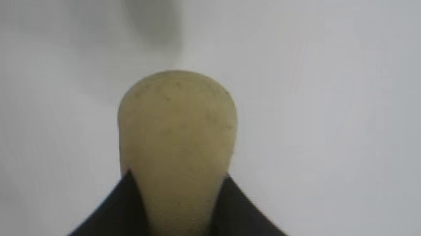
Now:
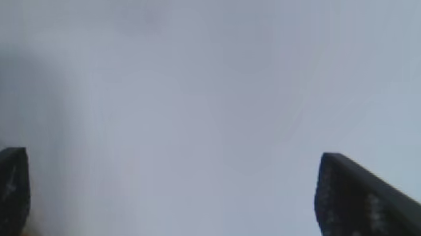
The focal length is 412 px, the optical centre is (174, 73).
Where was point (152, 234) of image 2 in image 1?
out of view
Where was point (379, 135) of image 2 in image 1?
out of view
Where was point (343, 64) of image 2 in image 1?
out of view
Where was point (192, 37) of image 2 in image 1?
out of view
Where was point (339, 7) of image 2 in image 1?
out of view
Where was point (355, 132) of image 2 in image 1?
out of view
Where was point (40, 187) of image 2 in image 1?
out of view
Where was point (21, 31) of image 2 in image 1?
out of view
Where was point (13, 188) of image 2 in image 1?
on the gripper
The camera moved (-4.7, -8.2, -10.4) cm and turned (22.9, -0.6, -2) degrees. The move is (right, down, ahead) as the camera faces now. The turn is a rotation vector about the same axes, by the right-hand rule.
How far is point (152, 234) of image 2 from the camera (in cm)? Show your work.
Same point in image 1: out of view, so can't triangulate
Depth ≈ 29.2 cm
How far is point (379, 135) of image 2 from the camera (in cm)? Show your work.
Same point in image 1: out of view, so can't triangulate
Depth ≈ 28.2 cm
